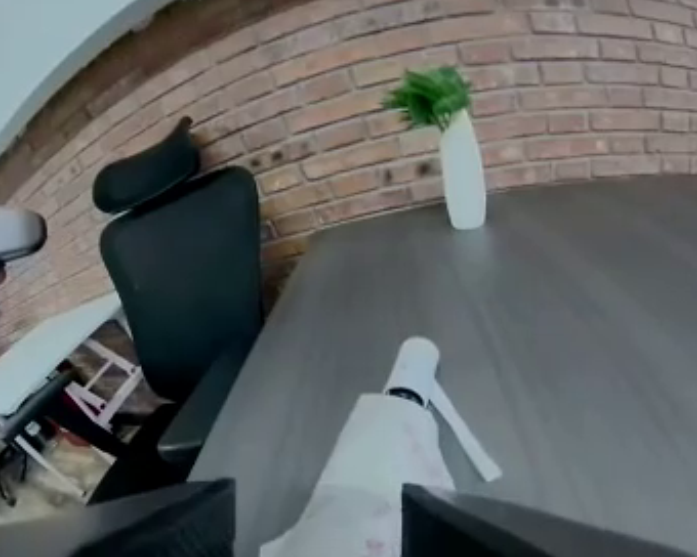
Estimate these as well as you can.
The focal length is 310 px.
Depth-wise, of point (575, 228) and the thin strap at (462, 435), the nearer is the thin strap at (462, 435).
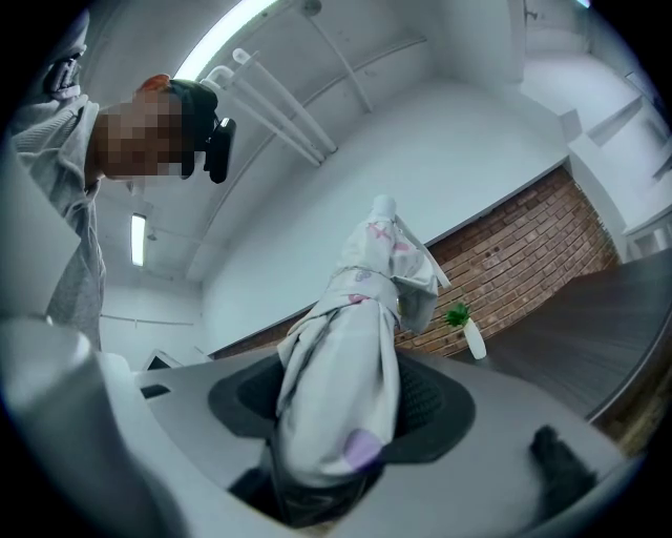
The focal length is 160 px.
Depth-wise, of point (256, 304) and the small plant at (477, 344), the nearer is the small plant at (477, 344).
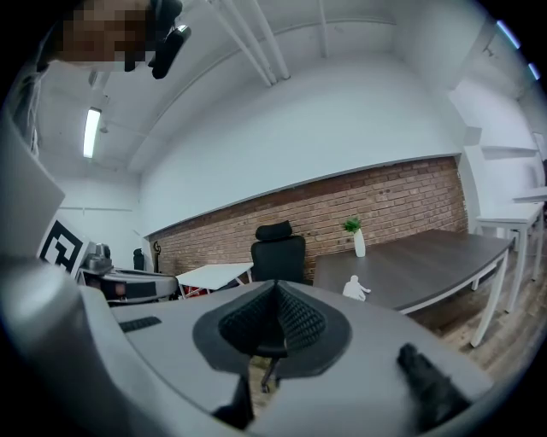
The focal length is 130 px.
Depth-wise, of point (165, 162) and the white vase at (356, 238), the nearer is the white vase at (356, 238).
